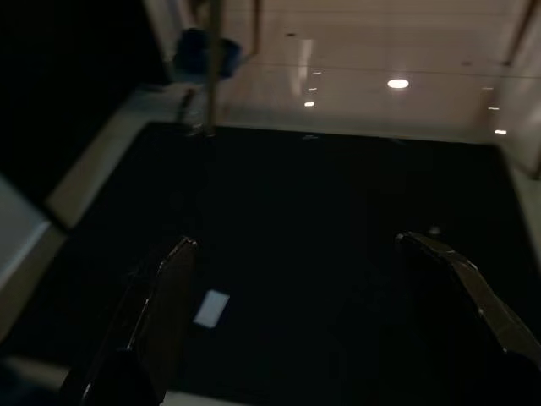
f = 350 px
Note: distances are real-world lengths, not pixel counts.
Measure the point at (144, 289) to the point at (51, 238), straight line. 1129 millimetres
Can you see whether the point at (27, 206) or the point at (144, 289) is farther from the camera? The point at (27, 206)
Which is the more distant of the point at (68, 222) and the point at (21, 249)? The point at (68, 222)
